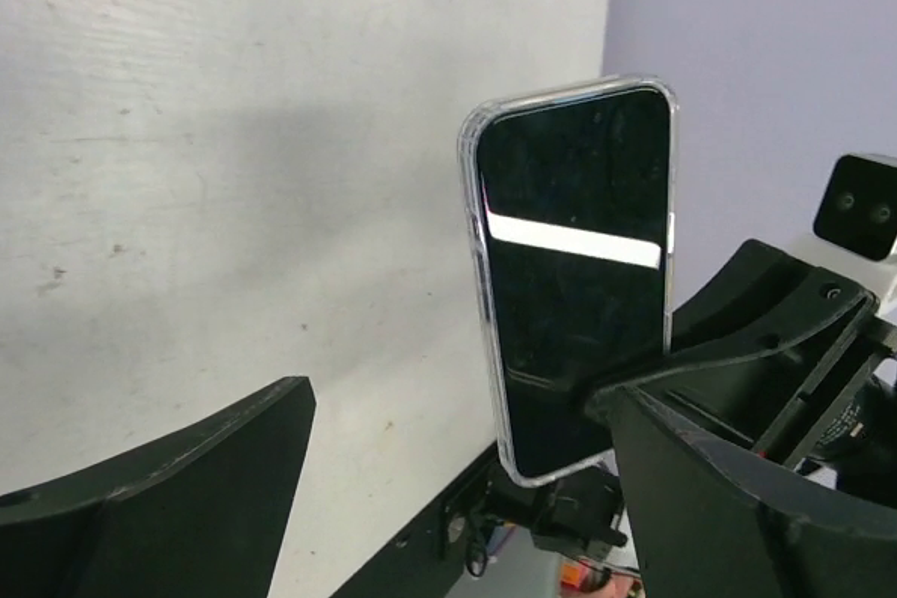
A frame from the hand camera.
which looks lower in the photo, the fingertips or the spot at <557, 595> The spot at <557, 595>.
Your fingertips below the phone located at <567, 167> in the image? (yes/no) Yes.
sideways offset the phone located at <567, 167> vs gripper Right by 3.1 cm.
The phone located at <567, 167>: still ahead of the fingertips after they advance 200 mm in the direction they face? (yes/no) No.
